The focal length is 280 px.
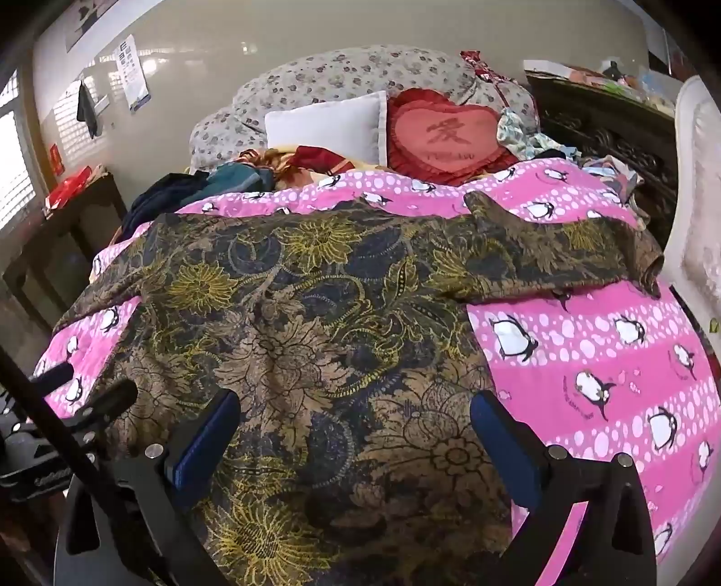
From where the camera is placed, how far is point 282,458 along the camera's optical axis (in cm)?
17.4

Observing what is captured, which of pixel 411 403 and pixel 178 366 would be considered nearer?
pixel 411 403

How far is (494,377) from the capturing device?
20.8 centimetres

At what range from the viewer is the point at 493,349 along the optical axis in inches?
8.91

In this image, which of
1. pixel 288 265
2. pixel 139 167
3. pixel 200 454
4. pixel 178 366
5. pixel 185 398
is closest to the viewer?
pixel 200 454

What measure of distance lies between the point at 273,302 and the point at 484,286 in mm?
218

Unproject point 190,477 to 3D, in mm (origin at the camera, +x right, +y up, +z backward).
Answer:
(-51, -54, -58)

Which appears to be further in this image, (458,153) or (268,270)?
(458,153)

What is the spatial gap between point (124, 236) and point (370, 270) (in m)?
0.719

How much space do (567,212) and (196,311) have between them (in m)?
0.576

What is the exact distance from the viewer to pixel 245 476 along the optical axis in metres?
0.164

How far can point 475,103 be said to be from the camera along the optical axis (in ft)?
2.381

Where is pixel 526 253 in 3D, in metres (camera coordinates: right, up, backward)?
(0.184, 0.047, -0.269)

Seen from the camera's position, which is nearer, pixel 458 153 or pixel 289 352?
pixel 289 352

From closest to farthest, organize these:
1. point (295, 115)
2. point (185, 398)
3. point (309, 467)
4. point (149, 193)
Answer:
point (309, 467) → point (185, 398) → point (149, 193) → point (295, 115)

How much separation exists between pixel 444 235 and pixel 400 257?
53 mm

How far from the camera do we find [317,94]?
761 millimetres

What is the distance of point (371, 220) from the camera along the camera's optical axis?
1.042ft

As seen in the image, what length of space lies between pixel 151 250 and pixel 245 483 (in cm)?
39.2

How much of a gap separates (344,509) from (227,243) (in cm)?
33.1

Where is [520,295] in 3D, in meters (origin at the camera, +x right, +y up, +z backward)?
(0.170, 0.000, -0.261)

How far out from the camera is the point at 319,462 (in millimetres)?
172

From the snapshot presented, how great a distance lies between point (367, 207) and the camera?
1.398 ft
